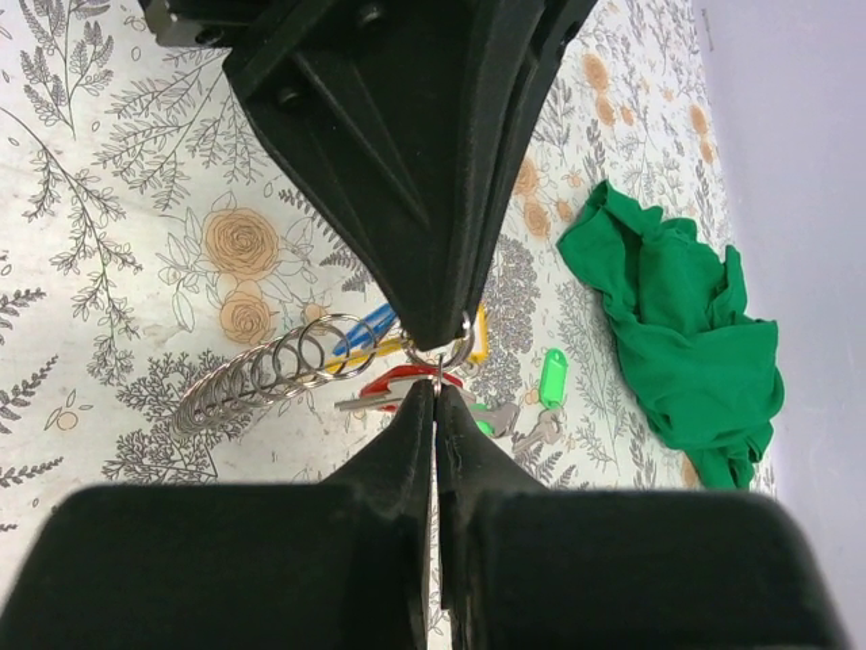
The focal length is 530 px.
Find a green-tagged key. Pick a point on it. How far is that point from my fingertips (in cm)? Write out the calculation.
Where the fingertips would meet: pixel (435, 397), depth: about 14.9 cm
Green-tagged key: pixel (551, 389), depth: about 39.4 cm
Forward = object depth - fingertip depth = 39.4 - 14.9 = 24.5 cm
Right of the fingertips: about 8.5 cm
Down from the fingertips: about 2.5 cm
Distance = sqrt(forward^2 + right^2 + down^2) = sqrt(24.5^2 + 8.5^2 + 2.5^2) = 26.1 cm
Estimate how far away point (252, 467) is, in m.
0.263
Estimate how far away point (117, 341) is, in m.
0.237
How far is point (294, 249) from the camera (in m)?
0.296
